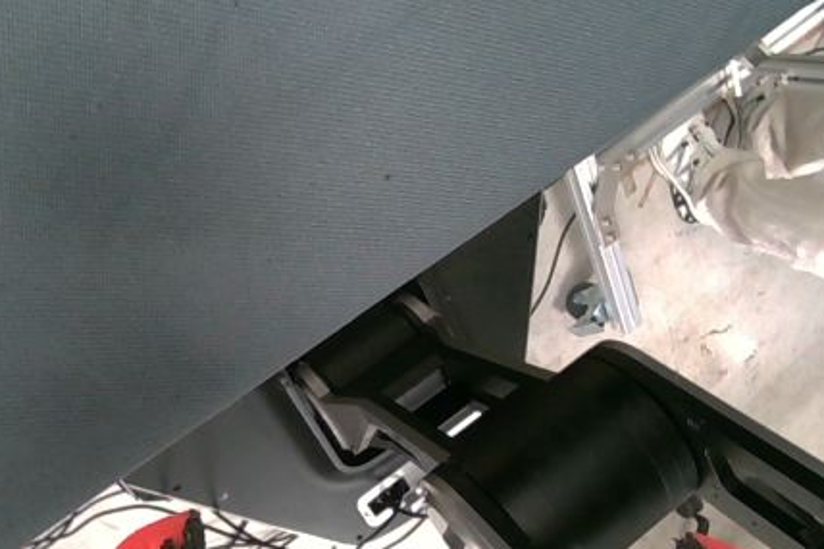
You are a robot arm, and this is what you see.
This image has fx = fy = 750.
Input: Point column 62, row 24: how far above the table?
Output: 0.0 centimetres
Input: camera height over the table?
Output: 17.0 centimetres
